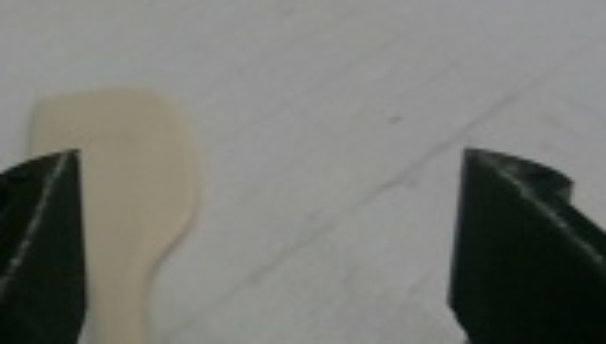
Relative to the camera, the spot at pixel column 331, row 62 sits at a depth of 22.7 cm.
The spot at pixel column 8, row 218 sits 8.2 cm from the camera.
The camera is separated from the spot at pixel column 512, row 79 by 22.3 cm.
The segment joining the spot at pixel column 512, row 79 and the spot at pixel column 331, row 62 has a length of 5.0 cm.
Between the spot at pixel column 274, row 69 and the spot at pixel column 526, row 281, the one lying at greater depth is the spot at pixel column 274, row 69.
